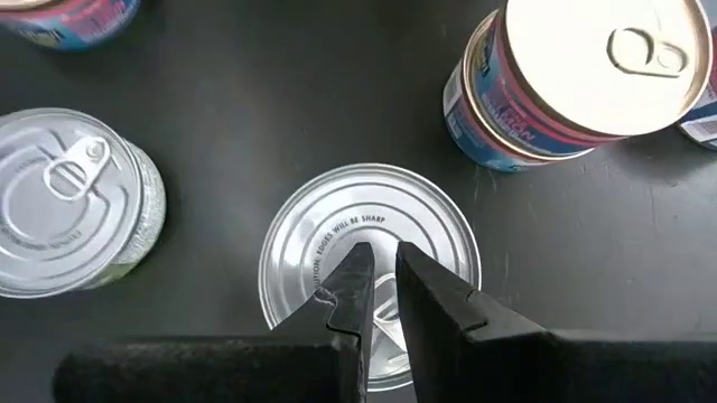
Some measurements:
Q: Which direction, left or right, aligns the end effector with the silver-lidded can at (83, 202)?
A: left
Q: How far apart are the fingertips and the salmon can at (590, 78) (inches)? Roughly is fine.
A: approximately 5 in
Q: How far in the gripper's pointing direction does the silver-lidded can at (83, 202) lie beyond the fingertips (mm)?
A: approximately 61 mm
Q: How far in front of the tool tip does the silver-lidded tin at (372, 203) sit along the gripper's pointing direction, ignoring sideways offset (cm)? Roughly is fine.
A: approximately 4 cm
